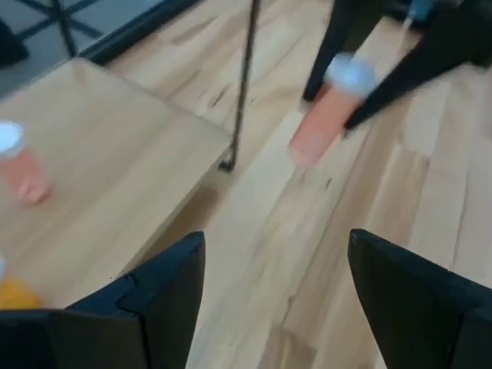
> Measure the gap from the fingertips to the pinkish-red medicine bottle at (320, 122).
approximately 98 millimeters
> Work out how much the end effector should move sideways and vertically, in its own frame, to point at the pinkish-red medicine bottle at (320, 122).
right 31 millimeters / up 26 millimeters
